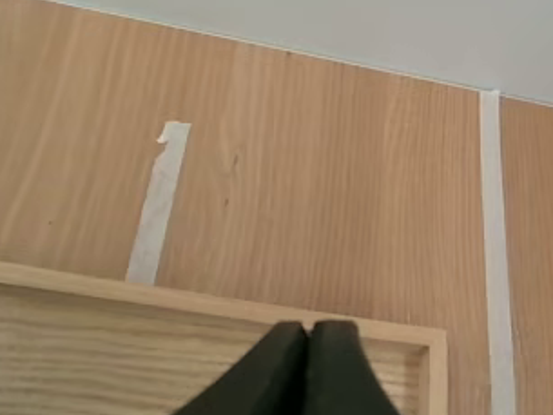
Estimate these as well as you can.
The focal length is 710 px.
(1) the surface at column 53, row 154 further than 23 centimetres from cam
Answer yes or no.
Solution: Yes
(2) Find the distance between the surface at column 269, row 58 and the camera. Answer in cm. Just the number.
Solution: 37.8
(3) If you measured straight from the surface at column 251, row 131 to the surface at column 394, row 164 with a ruler, what would you get, in cm? Just the number.
Solution: 7.4
